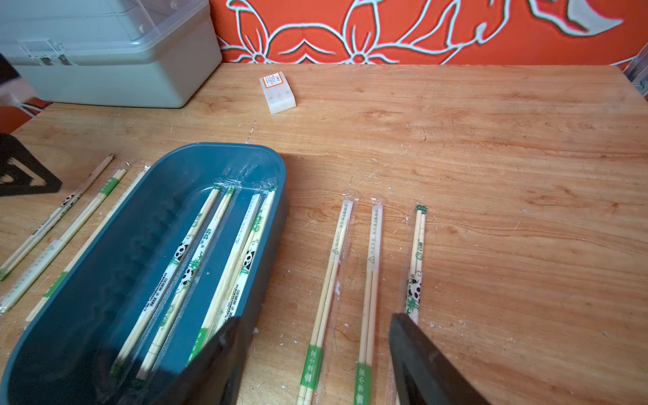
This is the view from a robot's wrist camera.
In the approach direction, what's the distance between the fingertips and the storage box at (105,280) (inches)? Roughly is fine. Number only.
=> 4
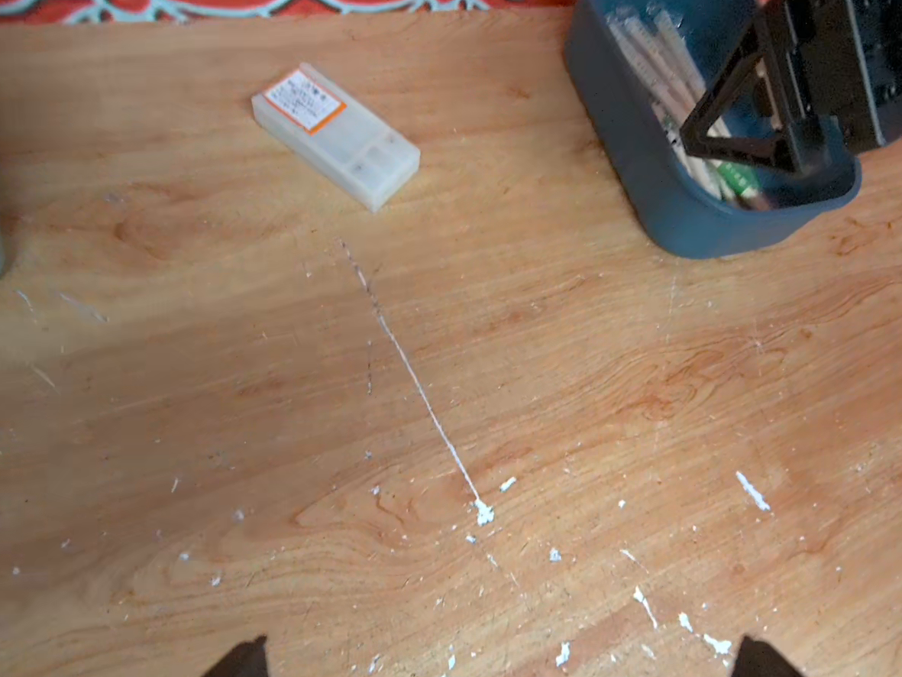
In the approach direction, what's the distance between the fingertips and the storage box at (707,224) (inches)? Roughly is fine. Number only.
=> 11
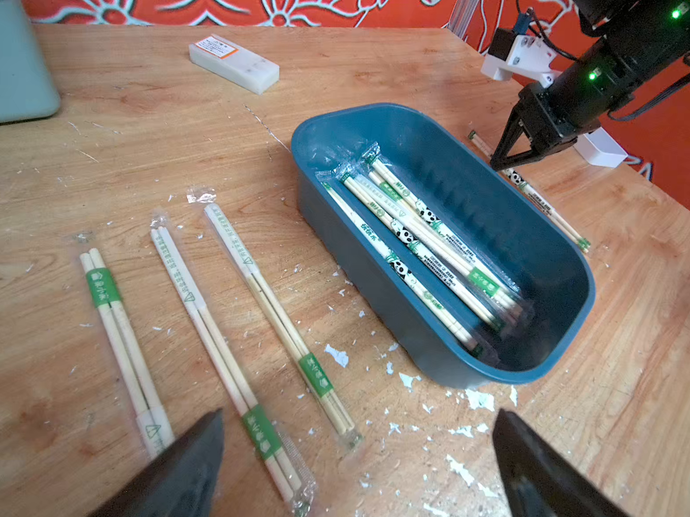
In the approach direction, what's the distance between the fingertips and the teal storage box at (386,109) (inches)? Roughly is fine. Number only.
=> 11
